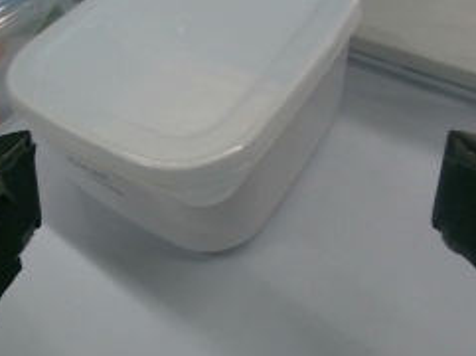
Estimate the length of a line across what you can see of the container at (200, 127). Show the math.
True size ≈ 12.1 cm
Edge pixels: (83, 3), (315, 146)
Apparent size = sqrt((315 - 83)^2 + (146 - 3)^2) = 273 px
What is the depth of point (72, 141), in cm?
14.3
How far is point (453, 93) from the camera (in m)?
0.207
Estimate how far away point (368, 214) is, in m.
0.173
